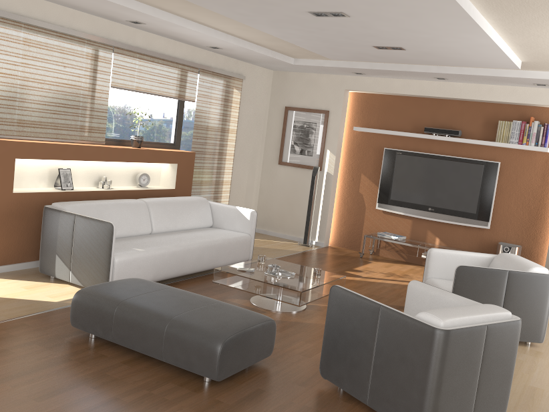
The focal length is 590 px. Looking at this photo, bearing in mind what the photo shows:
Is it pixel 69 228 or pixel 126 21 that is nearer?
pixel 69 228

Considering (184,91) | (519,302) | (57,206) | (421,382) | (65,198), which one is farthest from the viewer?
(184,91)

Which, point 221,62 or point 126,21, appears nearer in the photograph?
point 126,21

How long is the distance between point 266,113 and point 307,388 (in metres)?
5.94

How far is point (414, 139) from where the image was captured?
8.22 m

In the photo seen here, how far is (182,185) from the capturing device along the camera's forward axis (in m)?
7.50

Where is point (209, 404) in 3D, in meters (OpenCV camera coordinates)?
(-0.37, 1.12, 3.36)

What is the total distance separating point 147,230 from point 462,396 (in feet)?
12.5

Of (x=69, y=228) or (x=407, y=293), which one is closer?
(x=407, y=293)

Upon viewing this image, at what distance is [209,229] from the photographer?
690 cm

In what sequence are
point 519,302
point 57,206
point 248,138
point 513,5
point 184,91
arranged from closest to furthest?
point 513,5
point 519,302
point 57,206
point 184,91
point 248,138

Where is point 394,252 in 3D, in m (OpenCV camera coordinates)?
(1.72, 0.67, 8.44)

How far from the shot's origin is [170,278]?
5.72 metres

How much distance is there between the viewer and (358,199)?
869cm

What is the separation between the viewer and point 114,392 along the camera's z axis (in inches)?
133

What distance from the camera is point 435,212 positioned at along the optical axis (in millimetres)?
8018

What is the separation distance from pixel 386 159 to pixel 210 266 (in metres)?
3.37

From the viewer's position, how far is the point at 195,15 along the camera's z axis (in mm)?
5725

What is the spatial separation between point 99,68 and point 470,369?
473 cm

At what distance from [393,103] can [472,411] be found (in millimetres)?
5729

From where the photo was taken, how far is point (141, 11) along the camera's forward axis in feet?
18.0

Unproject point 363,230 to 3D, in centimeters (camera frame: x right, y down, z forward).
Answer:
(131, 36, 867)

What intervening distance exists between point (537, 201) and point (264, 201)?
3.94 metres
